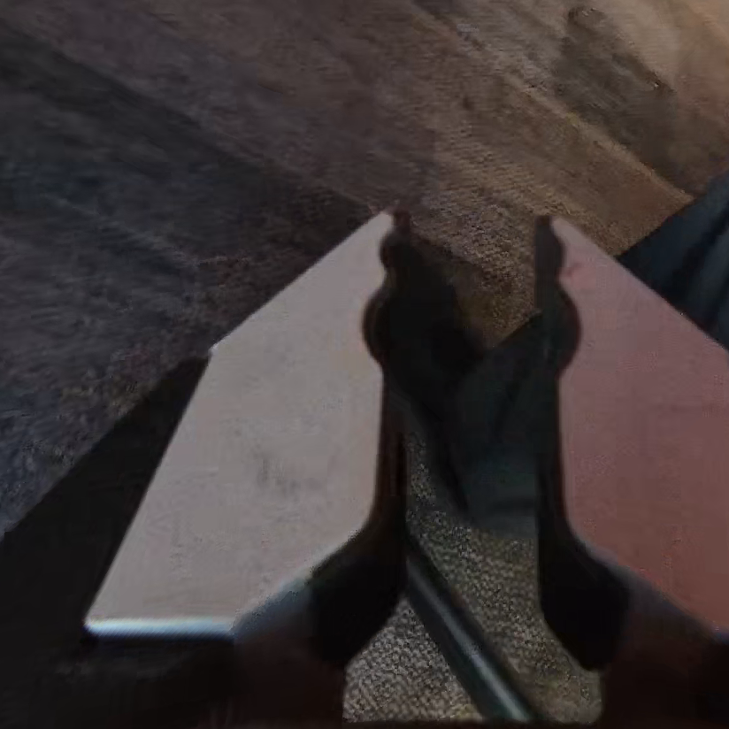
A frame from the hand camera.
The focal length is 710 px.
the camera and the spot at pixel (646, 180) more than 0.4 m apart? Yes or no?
Yes.
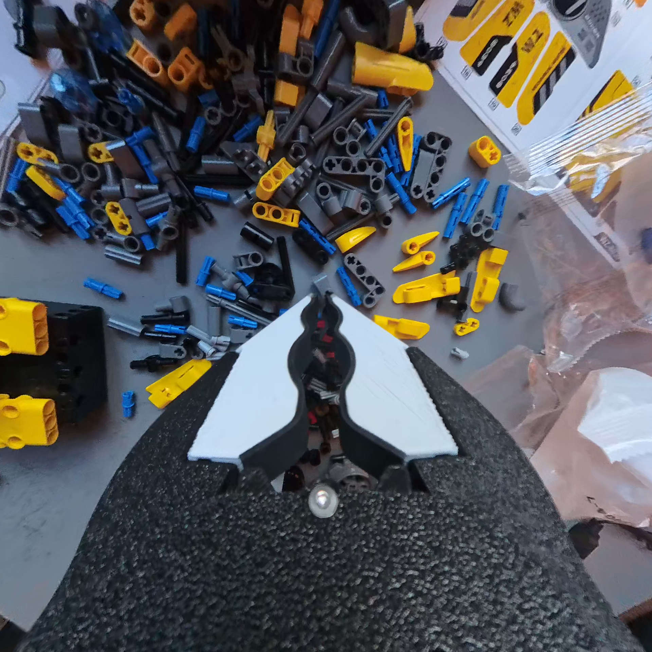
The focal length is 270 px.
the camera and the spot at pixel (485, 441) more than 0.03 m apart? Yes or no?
Yes.
